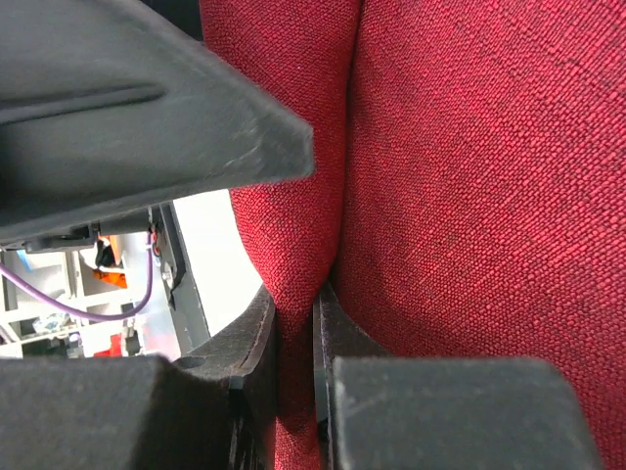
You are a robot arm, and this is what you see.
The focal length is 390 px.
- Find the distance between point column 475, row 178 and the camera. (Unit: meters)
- 0.091 meters.
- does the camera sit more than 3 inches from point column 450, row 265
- Yes.
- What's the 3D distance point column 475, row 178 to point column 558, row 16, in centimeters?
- 3.5 centimeters.
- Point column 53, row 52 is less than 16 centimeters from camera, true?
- Yes.
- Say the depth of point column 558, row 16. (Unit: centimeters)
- 7.4 centimeters.
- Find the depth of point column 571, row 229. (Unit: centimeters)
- 7.6 centimeters.
